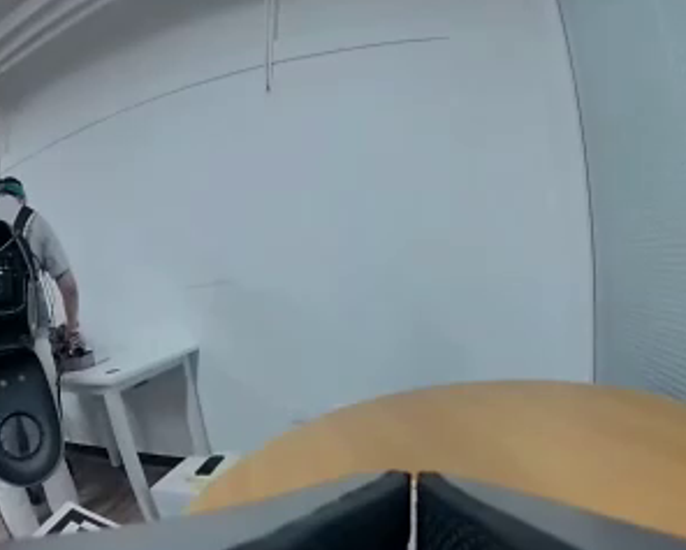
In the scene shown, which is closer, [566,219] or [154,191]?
[566,219]

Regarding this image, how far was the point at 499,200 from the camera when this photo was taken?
1458 mm

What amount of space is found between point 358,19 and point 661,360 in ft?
6.651

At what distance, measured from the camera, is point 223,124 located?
183.8cm

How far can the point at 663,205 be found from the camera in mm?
685

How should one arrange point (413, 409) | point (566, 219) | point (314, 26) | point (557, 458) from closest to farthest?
point (557, 458)
point (413, 409)
point (566, 219)
point (314, 26)

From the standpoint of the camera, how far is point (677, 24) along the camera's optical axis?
0.508 m

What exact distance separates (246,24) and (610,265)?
7.258ft

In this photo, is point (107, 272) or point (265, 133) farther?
point (107, 272)

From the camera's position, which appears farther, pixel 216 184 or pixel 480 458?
pixel 216 184

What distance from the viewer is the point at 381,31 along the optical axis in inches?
63.85

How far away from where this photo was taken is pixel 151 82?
197.3cm

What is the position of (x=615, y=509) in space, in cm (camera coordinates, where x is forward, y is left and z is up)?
(31.6, -35.0, -31.4)

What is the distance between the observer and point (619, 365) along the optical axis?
0.928 metres

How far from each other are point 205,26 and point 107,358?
2.010 meters

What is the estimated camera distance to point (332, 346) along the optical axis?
5.564ft

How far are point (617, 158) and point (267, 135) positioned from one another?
5.165ft

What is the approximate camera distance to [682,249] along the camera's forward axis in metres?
0.620

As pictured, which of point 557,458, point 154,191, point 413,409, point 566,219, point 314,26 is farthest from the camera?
point 154,191

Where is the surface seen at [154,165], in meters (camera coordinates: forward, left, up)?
(1.954, 1.106, 0.631)

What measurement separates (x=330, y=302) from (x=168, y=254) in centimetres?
99.0

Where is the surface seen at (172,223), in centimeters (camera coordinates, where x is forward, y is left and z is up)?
(192.7, 95.5, 28.8)

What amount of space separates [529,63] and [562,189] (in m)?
0.666
